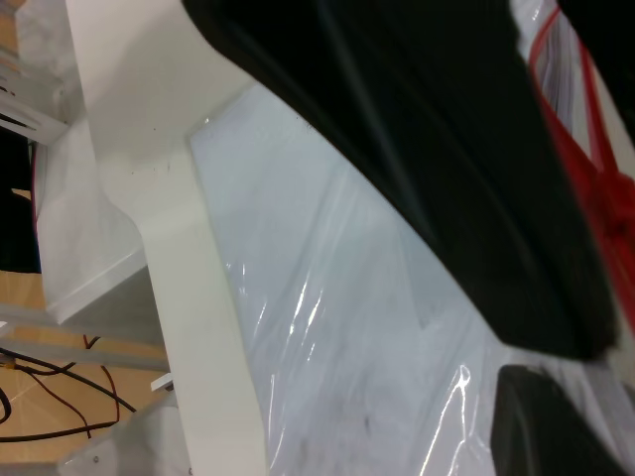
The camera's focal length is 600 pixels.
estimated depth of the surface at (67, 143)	1108 millimeters
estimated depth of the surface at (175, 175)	389 millimeters
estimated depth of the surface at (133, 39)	452 millimeters
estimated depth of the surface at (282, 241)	327 millimeters
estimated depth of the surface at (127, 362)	1119 millimeters
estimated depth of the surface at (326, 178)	319 millimeters
